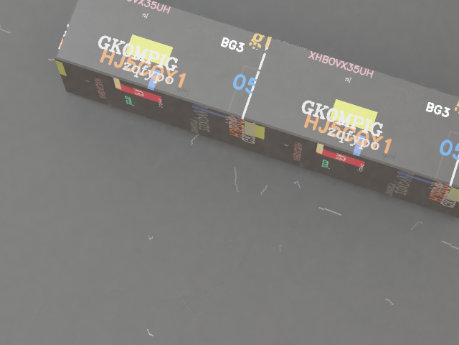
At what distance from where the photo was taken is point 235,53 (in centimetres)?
64.3

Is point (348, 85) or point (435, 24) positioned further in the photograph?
point (435, 24)

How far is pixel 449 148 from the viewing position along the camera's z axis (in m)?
0.632

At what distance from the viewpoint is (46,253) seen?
670 mm

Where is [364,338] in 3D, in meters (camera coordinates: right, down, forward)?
(0.058, 0.071, 0.660)

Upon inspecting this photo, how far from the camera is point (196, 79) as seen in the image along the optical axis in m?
0.641

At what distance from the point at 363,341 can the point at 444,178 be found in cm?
8.2

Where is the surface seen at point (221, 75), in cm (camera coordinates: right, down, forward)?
(-0.3, -4.0, 64.1)

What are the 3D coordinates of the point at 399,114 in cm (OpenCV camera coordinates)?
(7.1, -2.4, 63.6)

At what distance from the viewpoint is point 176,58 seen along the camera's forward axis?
643 mm

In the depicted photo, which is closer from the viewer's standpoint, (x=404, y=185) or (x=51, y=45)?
(x=404, y=185)

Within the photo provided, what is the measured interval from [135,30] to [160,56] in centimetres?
1.6

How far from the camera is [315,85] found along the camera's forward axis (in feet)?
2.098

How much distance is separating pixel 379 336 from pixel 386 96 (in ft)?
0.342

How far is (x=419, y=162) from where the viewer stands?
63.1 centimetres

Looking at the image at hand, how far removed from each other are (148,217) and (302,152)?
0.246 ft

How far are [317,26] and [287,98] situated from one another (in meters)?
0.070

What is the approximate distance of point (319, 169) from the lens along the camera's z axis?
2.207 ft

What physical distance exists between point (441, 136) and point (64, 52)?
162 mm

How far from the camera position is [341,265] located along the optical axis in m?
0.668
